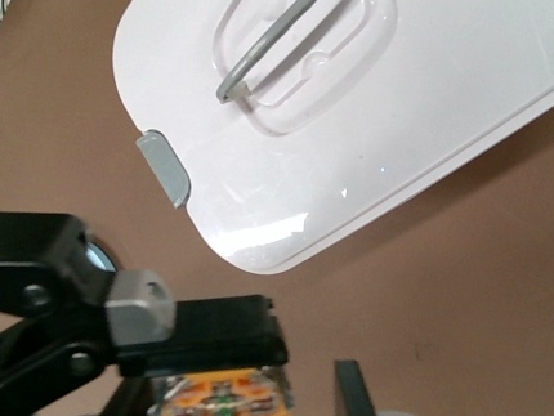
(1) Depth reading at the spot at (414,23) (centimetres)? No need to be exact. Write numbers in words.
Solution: twenty-seven centimetres
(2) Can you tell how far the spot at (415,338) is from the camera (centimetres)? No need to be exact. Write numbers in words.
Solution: forty-eight centimetres
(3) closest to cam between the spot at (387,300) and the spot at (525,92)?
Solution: the spot at (525,92)
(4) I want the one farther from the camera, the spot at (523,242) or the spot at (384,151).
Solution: the spot at (523,242)
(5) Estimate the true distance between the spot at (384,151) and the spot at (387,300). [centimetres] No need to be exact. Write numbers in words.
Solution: twenty-four centimetres
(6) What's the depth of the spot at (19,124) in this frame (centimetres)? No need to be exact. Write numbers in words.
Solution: seventy-nine centimetres
